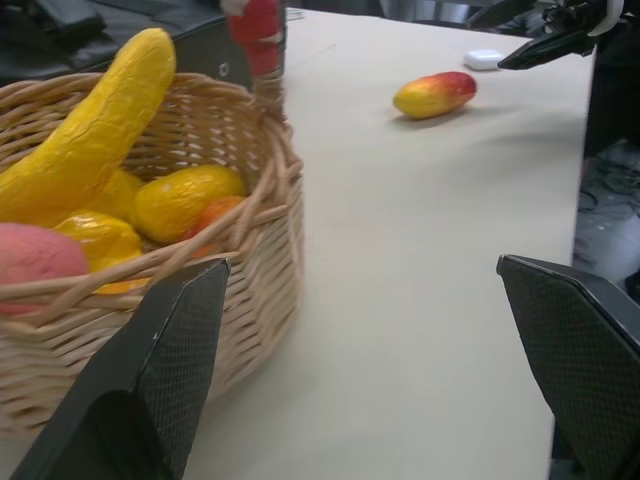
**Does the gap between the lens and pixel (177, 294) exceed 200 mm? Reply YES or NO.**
NO

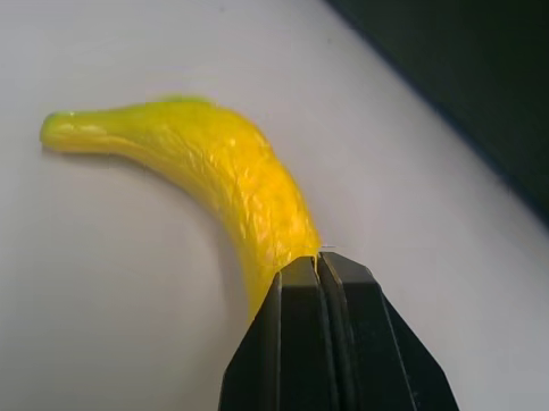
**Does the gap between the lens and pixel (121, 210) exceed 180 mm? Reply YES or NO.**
NO

